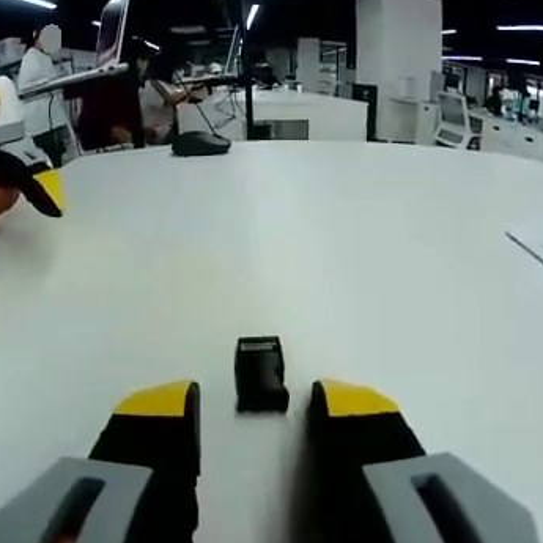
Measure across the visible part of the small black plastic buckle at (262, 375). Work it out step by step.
Real size ≈ 1.9 cm
Edges: (235, 375), (284, 375)
Size in the image = 284 − 235 = 49 px
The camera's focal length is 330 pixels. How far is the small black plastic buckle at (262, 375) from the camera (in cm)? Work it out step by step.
Distance = focal length × real size / size in the image = 330 × 1.9 / 49 = 12.8 cm
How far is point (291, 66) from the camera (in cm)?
549.9
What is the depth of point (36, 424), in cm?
10.3
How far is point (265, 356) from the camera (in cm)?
13.0
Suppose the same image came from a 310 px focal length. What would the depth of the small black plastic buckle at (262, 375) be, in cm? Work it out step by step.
Distance = focal length × real size / size in the image = 310 × 1.9 / 49 = 12.0 cm
